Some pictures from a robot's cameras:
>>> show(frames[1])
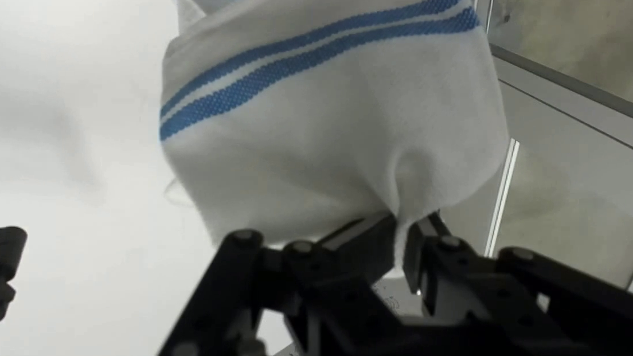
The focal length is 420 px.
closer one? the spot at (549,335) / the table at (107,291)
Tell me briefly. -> Should be the spot at (549,335).
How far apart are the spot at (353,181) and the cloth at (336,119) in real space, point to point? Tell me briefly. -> I get 2.6 cm.
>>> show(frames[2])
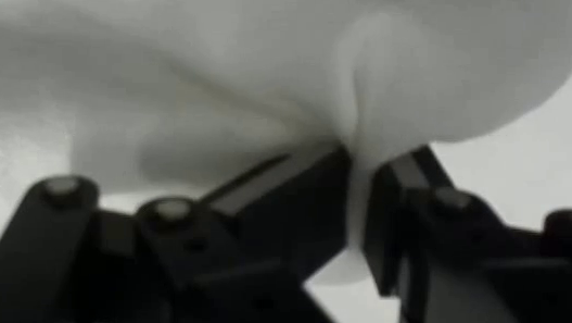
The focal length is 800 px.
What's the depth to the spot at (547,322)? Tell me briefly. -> Maybe 10.1 cm.
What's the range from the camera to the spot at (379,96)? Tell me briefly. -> 15.7 cm or so.
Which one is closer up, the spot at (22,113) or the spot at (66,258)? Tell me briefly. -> That's the spot at (66,258).
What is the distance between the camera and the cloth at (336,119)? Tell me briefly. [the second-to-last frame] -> 16.4 cm or so.
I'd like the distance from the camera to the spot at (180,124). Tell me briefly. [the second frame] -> It's roughly 16.1 cm from the lens.
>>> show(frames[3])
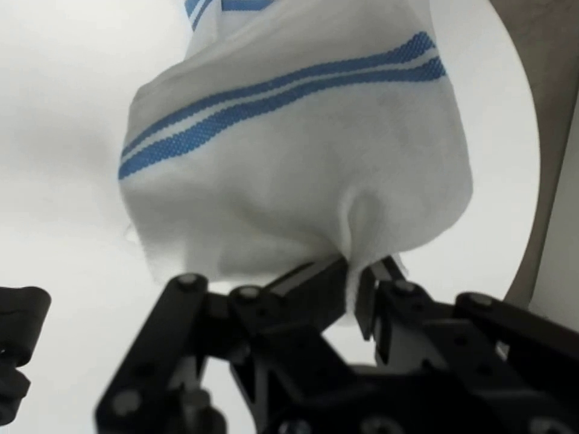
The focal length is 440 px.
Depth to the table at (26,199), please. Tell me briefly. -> 44.8 cm or so.
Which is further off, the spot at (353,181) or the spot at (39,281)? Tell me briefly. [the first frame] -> The spot at (39,281) is further away.
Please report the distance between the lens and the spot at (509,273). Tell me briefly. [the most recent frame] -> That's 60.2 cm.
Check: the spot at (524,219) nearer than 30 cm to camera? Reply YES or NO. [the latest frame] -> NO
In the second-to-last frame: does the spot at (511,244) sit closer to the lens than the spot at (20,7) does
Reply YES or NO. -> YES
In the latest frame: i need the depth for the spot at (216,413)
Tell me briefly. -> Roughly 8.7 cm.
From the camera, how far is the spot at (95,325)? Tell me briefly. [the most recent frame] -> About 55.2 cm from the camera.
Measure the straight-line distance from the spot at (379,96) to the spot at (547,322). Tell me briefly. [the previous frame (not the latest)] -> Around 6.6 cm, point to point.
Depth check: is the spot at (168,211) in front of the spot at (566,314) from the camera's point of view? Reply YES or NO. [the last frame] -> YES
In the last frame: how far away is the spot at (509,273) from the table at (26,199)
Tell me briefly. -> roughly 59.2 cm
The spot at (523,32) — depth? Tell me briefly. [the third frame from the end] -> Somewhere near 146.2 cm.
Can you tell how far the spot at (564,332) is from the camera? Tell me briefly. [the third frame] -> 11.4 cm.
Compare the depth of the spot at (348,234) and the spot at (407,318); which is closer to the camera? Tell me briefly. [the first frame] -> The spot at (407,318) is nearer.
